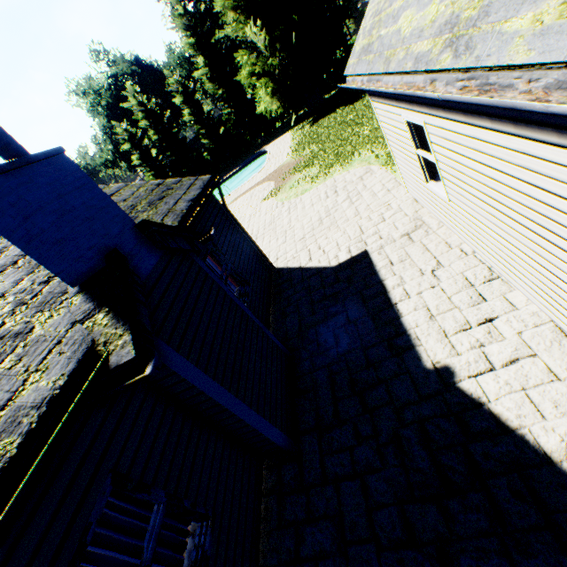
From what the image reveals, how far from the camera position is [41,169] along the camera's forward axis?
3.04 meters

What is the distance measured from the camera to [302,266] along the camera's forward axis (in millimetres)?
8758

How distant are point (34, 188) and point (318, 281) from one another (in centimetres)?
602

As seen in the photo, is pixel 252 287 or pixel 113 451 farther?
pixel 252 287

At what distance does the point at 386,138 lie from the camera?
7.41 meters

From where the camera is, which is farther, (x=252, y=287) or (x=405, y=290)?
(x=252, y=287)

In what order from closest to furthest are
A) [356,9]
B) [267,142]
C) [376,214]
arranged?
[376,214] < [267,142] < [356,9]

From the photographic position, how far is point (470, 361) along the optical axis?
4098 millimetres

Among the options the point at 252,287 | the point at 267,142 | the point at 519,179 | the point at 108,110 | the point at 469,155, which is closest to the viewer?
the point at 519,179

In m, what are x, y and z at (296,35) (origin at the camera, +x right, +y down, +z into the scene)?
(1.00, -19.26, 22.05)

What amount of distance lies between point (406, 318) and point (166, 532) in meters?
4.71

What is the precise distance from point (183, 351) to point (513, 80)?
4077 millimetres

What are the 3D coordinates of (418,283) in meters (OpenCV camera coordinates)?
(2.70, -0.01, 5.68)

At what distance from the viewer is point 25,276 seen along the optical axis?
3760 mm

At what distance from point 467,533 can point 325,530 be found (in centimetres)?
165

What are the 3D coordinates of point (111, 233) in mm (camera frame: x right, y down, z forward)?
(-2108, -612, 3469)

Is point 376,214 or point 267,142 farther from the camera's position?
point 267,142

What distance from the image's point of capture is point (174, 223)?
5484 millimetres

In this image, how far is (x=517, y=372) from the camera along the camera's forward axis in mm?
3688

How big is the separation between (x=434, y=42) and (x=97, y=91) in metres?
60.4

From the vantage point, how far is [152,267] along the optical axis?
3826mm

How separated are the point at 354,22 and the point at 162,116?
2678 inches

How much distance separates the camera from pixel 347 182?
1135 cm
